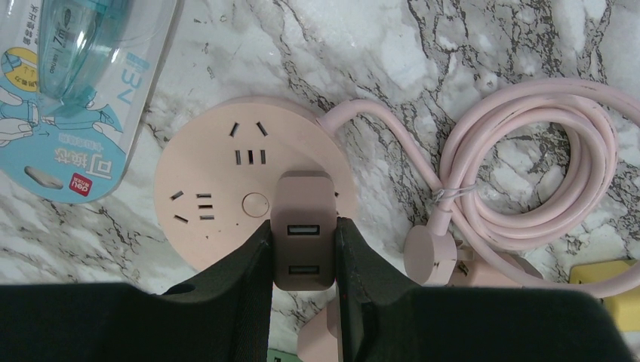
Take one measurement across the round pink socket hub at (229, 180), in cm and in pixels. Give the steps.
True span ≈ 10.1 cm
Edges: (156, 206), (334, 144)
Span in the image = √((334 - 156)² + (206 - 144)²) = 188 px
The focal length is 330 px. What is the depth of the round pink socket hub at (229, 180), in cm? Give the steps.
Distance = focal length × true span / span in the image = 330 × 10.1 / 188 = 17.7 cm
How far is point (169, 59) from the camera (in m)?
0.177
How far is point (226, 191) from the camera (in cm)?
17.2
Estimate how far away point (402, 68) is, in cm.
18.1
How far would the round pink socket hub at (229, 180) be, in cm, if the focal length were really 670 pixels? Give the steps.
Distance = focal length × true span / span in the image = 670 × 10.1 / 188 = 36.0 cm
